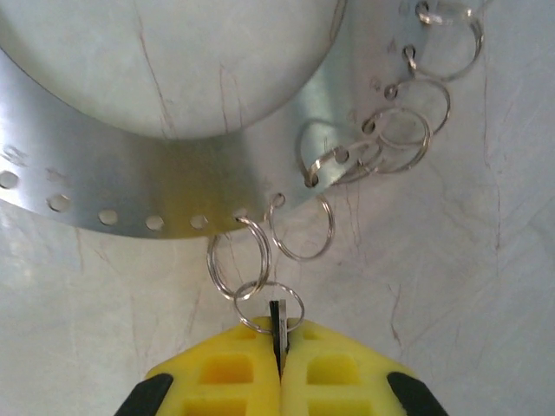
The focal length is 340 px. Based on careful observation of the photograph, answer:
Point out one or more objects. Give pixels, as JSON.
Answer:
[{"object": "small wire split ring", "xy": [260, 304]}]

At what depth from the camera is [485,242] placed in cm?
13.2

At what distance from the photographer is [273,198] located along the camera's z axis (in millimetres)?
104

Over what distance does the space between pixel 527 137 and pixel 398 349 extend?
0.094m

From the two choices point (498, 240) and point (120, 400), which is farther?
point (498, 240)

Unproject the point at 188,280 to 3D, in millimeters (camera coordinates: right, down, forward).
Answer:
(-26, 22, 105)

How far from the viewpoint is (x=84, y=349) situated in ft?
0.339

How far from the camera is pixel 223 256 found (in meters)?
0.106

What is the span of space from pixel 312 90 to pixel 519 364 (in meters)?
0.167

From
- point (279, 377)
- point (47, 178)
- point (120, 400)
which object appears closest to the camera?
point (279, 377)

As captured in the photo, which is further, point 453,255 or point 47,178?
point 453,255

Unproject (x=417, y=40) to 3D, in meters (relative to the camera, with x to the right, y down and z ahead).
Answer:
(0.043, -0.050, 0.100)

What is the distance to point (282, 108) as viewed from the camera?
0.096 metres

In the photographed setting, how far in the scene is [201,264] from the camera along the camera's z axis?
10.5 cm

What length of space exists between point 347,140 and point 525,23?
6.9cm

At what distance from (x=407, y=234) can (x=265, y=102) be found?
68 mm

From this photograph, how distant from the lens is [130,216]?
0.310ft

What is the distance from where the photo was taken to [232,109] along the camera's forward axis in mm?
93
